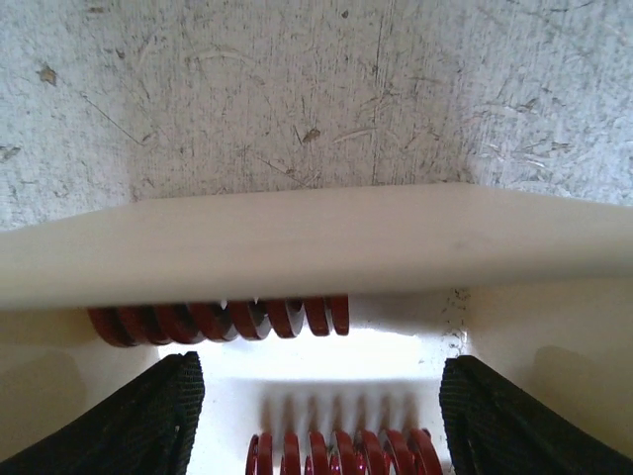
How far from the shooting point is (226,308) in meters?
0.078

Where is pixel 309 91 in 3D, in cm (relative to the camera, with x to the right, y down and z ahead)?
(-0.3, -3.7, 9.4)

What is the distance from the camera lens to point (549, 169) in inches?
4.01

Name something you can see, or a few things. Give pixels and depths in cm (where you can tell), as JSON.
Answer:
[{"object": "red spring", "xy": [340, 453], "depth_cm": 10.4}, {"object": "white tray", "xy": [316, 237]}]

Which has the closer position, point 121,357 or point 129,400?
point 129,400

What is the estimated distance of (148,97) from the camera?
0.094 metres

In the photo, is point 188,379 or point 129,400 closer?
point 129,400

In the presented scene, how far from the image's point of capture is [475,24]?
0.091 m

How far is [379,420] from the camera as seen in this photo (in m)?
0.122

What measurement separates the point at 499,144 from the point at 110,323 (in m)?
0.100

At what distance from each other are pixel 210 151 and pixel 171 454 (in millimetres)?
70

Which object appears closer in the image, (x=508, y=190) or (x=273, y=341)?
(x=508, y=190)

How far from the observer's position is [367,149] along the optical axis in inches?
3.90

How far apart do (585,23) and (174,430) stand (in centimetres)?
13.2

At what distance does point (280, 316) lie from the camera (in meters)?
0.080

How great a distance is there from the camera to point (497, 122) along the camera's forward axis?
3.86 inches

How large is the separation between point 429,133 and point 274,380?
0.084 metres

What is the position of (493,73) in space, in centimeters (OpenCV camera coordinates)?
(4.2, -4.1, 9.4)
